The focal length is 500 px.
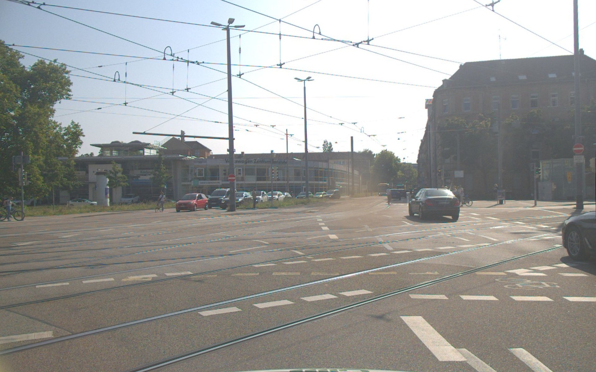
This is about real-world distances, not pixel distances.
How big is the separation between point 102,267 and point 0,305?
3.47m

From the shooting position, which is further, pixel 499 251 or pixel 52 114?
pixel 52 114

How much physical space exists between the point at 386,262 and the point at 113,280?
16.9ft

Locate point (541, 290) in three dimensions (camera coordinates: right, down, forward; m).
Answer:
(3.45, 1.48, 7.25)

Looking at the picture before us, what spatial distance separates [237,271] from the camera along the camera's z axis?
9480 mm

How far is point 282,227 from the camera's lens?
21060mm

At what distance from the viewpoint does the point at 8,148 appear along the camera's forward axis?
59169mm

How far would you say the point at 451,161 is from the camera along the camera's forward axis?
2905 inches

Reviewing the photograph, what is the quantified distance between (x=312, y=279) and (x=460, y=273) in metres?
2.63

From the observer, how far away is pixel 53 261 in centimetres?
1134

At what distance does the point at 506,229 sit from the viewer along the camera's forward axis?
1714 cm

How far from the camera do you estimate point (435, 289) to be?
286 inches

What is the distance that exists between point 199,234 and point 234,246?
4.45 meters

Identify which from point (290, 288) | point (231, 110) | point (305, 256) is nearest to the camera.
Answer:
point (290, 288)

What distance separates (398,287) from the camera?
738 centimetres

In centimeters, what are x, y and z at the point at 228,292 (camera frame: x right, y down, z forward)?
(-109, 154, 738)

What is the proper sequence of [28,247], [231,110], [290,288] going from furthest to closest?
[231,110] > [28,247] > [290,288]

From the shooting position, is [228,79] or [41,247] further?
[228,79]

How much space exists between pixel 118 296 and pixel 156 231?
13877mm

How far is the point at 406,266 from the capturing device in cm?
949

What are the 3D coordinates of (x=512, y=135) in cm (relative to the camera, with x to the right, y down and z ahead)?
(2628, -566, 6296)

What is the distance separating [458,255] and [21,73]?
63810 mm

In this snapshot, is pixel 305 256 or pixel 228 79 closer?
pixel 305 256
